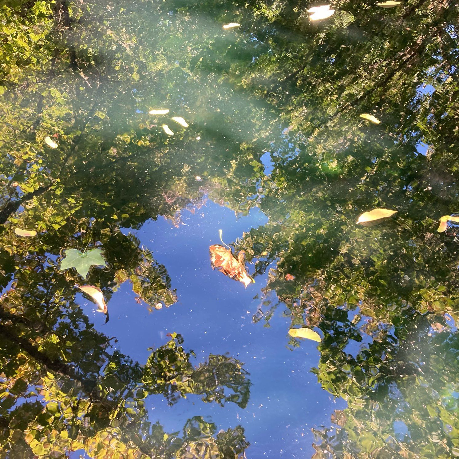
- What's the distance from my viewpoint to the small leaf fragment seen at (82, 260), in centimetres? Just the number.
= 65.2
- What's the camera's distance to the orange-tinged leaf seen at (230, 263), in centimetres? Just the number.
= 67.4
- Camera-to-spot at (91, 189) range, in centimetres? Just the number.
= 73.3
- Which of these is closer to the viewer: the spot at (230, 156) or the spot at (352, 51)?
= spot at (230, 156)
